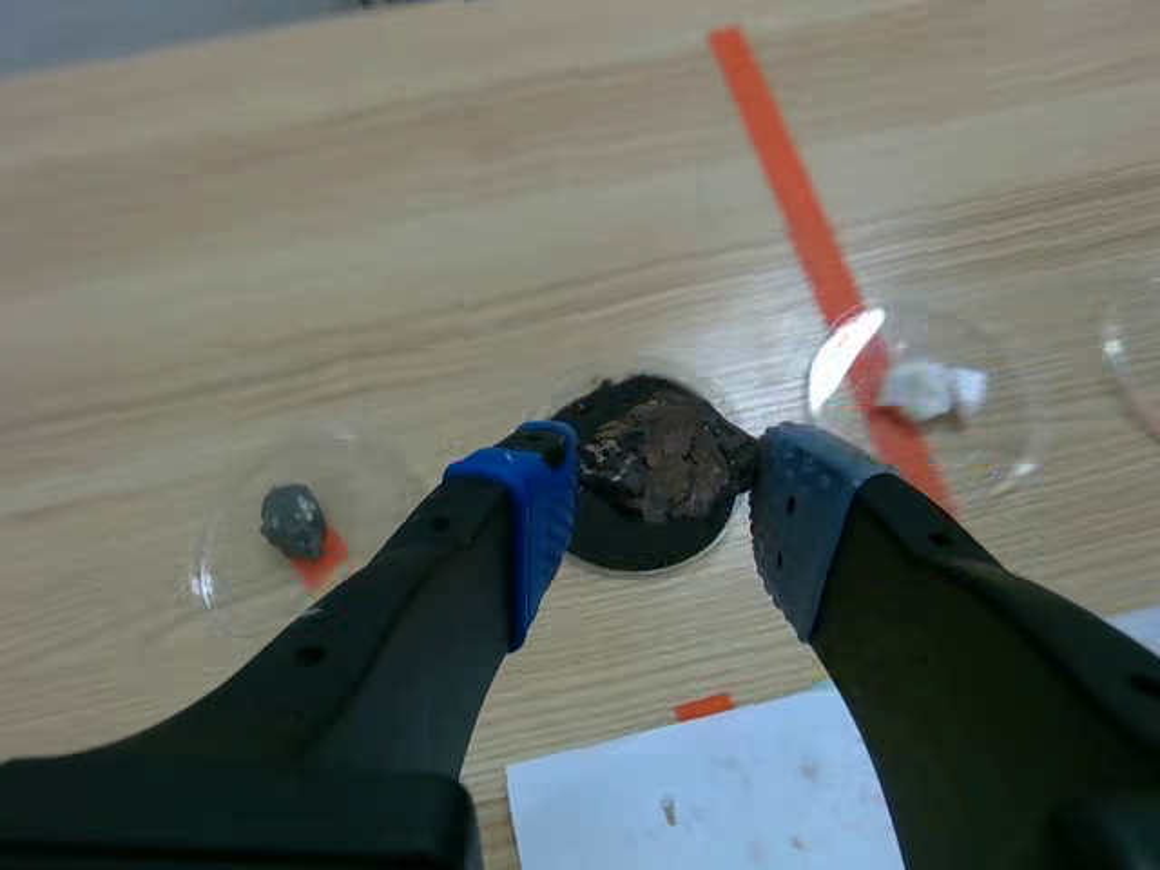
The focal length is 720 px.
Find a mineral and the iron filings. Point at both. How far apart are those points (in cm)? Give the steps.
Mineral: at (662, 455), depth ≈ 14.2 cm
Iron filings: at (626, 541), depth ≈ 27.4 cm
Gap across the image ≈ 3.4 cm
Depth gap = 27.4 - 14.2 = 13.2 cm
Total distance = sqrt(gap across the image^2 + depth gap^2) = sqrt(3.4^2 + 13.2^2) = 13.6 cm
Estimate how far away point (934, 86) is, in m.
0.367
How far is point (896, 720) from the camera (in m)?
0.102
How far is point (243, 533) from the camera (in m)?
0.283
